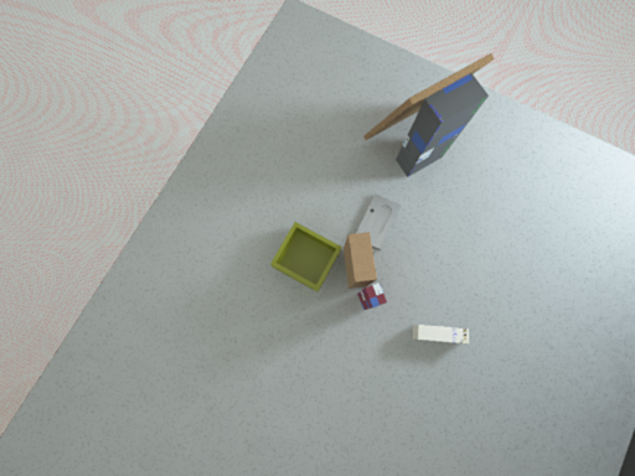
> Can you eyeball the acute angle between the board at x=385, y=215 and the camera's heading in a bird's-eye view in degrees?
25°
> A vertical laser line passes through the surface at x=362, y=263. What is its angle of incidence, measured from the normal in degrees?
0°
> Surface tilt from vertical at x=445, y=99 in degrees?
90°
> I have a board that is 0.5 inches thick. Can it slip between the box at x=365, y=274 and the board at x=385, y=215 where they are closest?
no
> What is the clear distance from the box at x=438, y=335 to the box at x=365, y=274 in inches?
4.0 inches
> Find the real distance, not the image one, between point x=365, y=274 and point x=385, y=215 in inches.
6.8 inches
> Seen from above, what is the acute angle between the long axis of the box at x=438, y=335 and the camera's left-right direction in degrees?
5°
